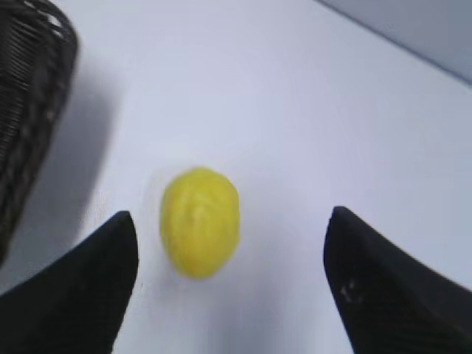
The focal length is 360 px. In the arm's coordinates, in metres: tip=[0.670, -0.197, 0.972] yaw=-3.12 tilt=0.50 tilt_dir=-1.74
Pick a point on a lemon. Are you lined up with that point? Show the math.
Lemon: at (200, 220)
Where the gripper would land: (211, 213)
Error right in the image ~ -0.007 m
Error up in the image ~ -0.005 m
Image right, in the arm's axes = (cos(yaw), sin(yaw)) = (cos(-3.12), sin(-3.12)) = (-1.000, -0.022)
Image up, in the arm's axes = (-sin(yaw), cos(yaw)) = (0.022, -1.000)
Move = error right * image right + error up * image up = -0.007 * (-1.000, -0.022) + (-0.005) * (0.022, -1.000) = (0.007, 0.005) m
New position = tip + move = (0.670, -0.197) + (0.007, 0.005) = (0.677, -0.192) m
Distance to move = sqrt(0.007**2 + 0.005**2) = 0.009 m
Lined up (within 0.02 m)? 0.009 < 0.02, so yes
